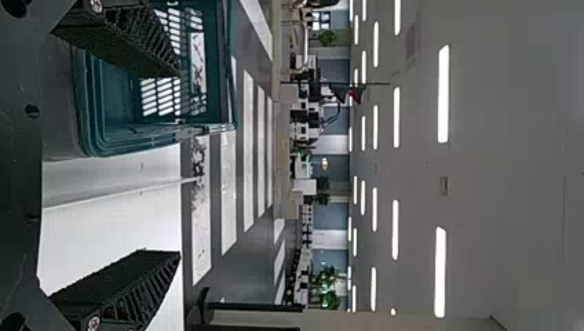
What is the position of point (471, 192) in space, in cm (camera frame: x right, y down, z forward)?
(196.6, 31.0, 325.0)

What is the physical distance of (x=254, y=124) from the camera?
4682 mm

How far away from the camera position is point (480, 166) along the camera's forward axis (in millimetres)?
3089

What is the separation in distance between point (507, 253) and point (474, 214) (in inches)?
24.16

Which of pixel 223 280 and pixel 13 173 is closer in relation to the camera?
pixel 13 173

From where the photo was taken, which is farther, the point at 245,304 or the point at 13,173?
the point at 245,304

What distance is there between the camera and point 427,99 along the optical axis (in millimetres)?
4612

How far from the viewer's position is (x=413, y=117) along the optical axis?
5.243 metres

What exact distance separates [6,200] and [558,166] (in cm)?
278.4

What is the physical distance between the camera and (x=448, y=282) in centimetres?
376.7

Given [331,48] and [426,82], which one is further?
[331,48]

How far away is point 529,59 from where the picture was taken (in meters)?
2.378

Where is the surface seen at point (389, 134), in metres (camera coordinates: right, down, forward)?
(2.295, -0.702, 7.067)

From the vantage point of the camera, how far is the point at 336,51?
1166.5cm

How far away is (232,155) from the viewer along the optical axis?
3530 mm

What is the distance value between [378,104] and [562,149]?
6.299m

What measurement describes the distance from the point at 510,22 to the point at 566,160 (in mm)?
1381

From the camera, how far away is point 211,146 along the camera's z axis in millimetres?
2878

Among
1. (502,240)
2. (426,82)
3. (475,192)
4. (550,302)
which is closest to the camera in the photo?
(550,302)

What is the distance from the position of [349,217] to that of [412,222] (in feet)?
21.442

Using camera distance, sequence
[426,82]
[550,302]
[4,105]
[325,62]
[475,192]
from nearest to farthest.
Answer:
[4,105] → [550,302] → [475,192] → [426,82] → [325,62]

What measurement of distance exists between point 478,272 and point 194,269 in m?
2.827

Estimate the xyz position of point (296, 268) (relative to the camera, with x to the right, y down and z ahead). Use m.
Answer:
(0.164, 3.647, 10.447)
